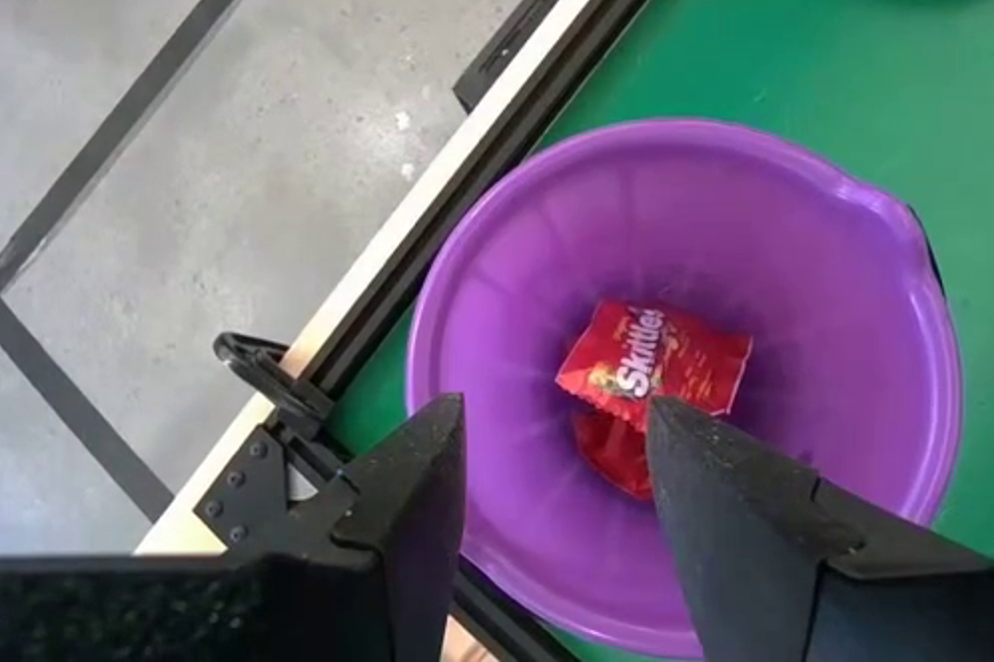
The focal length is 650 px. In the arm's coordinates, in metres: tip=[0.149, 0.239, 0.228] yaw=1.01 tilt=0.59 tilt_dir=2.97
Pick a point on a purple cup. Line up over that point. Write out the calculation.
Purple cup: at (855, 286)
Where the gripper would land: (627, 429)
Error right in the picture ≈ 0.080 m
Error up in the picture ≈ 0.047 m
Picture right, in the arm's axes = (cos(yaw), sin(yaw)) = (cos(1.01), sin(1.01)) = (0.532, 0.847)
Picture up, in the arm's axes = (-sin(yaw), cos(yaw)) = (-0.847, 0.532)
Move = error right × picture right + error up × picture up = 0.080 × (0.532, 0.847) + 0.047 × (-0.847, 0.532) = (0.003, 0.093) m
Goal = tip + move = (0.149, 0.239) + (0.003, 0.093) = (0.152, 0.332) m
Length of the move = √(0.003² + 0.093²) = 0.093 m
Lined up already (within 0.02 m)? 0.093 ≥ 0.02, so no
